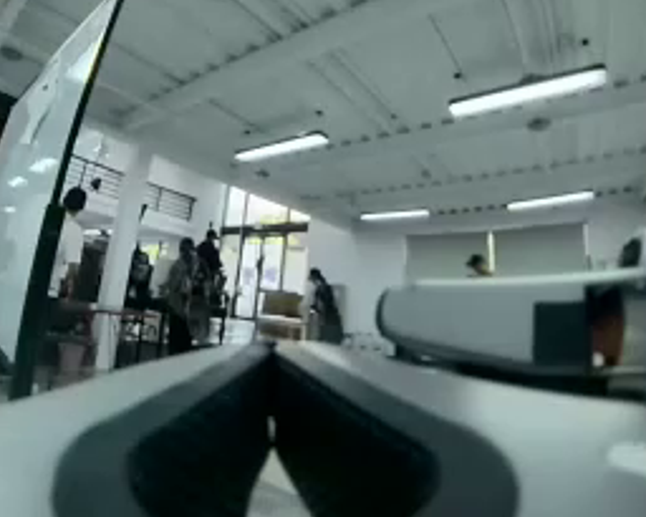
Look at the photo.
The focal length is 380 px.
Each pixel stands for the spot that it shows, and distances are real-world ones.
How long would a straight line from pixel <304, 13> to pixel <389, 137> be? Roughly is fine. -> 1.9 meters.
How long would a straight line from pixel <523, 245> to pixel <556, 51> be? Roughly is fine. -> 3.0 meters.
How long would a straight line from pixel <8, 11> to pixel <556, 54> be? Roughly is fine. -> 3.8 meters.
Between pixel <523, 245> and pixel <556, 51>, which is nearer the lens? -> Pixel <556, 51>.
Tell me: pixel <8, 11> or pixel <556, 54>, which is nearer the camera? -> Pixel <8, 11>.
